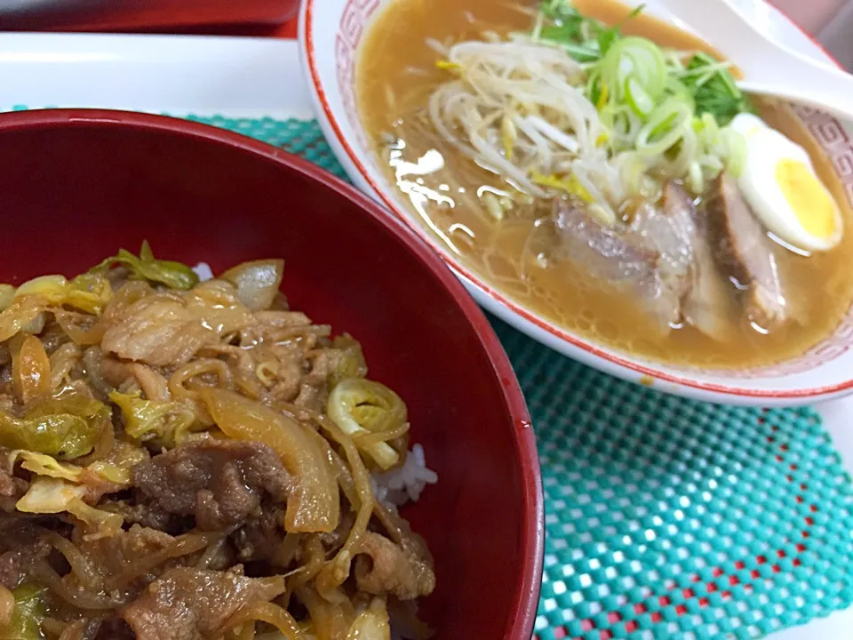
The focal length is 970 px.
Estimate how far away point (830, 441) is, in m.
0.270
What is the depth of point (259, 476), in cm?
19.5
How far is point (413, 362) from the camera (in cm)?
23.2
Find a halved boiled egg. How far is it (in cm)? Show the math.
Position in the image: (786, 188)
Edges: (738, 116), (827, 249)
Size in the image = √((827 − 738)² + (249 − 116)²) = 160 px
True size ≈ 5.3 cm
Depth = focal length × true size / size in the image = 970 × 5.3 / 160 = 32.1 cm
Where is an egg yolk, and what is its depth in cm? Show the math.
Position in the image: (807, 197)
Edges: (783, 159), (830, 235)
Size in the image = √((830 − 783)² + (235 − 159)²) = 89 px
True size ≈ 3.0 cm
Depth = focal length × true size / size in the image = 970 × 3.0 / 89 = 32.7 cm
